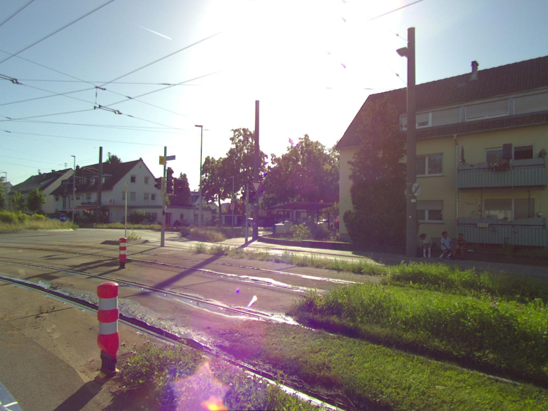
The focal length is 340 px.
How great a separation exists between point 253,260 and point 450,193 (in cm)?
1438

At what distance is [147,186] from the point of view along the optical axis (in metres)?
57.3

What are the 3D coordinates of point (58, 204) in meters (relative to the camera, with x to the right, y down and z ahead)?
(-43.50, -0.07, 66.27)

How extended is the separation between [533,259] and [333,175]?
41511 millimetres

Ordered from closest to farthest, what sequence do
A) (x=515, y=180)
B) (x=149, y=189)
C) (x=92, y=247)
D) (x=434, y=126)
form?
(x=92, y=247) → (x=515, y=180) → (x=434, y=126) → (x=149, y=189)

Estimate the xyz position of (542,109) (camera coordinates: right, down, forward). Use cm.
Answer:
(1363, -475, 1824)

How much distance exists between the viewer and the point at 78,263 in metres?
9.75

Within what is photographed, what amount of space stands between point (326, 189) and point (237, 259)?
43.1 m

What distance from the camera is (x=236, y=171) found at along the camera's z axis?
45233 millimetres

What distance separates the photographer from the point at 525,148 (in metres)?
18.5

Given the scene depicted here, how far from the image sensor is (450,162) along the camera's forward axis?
20444 mm

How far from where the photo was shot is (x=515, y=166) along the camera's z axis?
57.3 feet

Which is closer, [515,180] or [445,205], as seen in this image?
[515,180]

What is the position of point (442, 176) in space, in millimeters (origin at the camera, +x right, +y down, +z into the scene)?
(9848, -1673, 20710)

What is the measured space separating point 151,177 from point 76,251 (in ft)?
155

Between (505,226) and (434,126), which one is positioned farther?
(434,126)

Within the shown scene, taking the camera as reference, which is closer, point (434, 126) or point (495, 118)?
point (495, 118)

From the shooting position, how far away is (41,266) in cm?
924

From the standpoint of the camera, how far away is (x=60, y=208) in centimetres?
6540

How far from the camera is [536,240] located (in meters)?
16.9

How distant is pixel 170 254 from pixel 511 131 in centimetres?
1836

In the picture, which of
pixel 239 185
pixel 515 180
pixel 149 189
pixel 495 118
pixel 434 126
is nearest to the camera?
pixel 515 180

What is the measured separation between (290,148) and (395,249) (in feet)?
109
